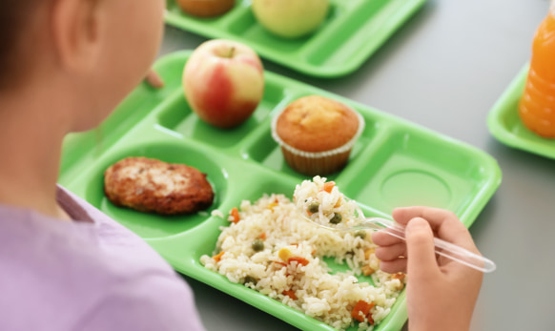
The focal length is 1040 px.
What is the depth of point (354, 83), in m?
0.93
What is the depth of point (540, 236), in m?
0.79
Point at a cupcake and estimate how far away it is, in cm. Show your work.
Location: (317, 134)
Endpoints: (274, 138), (363, 128)
Apparent size = √((363 − 274)² + (138 − 128)²) = 90 px
Actual size ≈ 7.2 cm
Depth = focal length × actual size ÷ apparent size = 1040 × 7.2 ÷ 90 = 83.2 cm
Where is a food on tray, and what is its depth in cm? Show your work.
Location: (157, 186)
Endpoints: (104, 179), (213, 195)
Apparent size = √((213 − 104)² + (195 − 179)²) = 110 px
Actual size ≈ 8.5 cm
Depth = focal length × actual size ÷ apparent size = 1040 × 8.5 ÷ 110 = 80.4 cm
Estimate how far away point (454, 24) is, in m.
0.99
